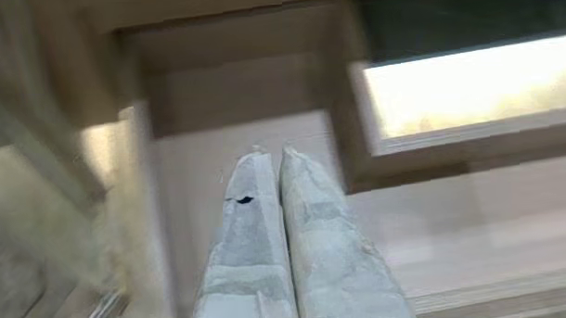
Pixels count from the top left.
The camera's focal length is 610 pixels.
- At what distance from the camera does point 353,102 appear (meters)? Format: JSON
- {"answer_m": 0.733}
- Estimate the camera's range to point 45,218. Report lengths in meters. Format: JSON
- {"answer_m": 0.669}
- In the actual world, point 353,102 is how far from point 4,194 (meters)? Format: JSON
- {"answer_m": 0.410}
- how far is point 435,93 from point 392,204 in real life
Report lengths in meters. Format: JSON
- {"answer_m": 0.191}
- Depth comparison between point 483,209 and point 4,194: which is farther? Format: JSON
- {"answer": "point 483,209"}
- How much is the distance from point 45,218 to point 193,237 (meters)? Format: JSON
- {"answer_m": 0.184}
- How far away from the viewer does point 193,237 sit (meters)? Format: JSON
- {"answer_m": 0.750}
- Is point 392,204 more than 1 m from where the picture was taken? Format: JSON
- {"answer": false}
